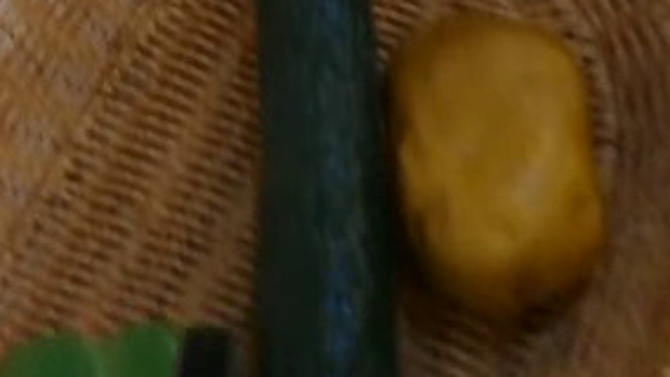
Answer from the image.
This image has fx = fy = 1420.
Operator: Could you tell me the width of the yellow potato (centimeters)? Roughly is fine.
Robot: Around 5cm, I'd say.
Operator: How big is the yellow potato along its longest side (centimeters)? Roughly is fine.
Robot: 9cm.
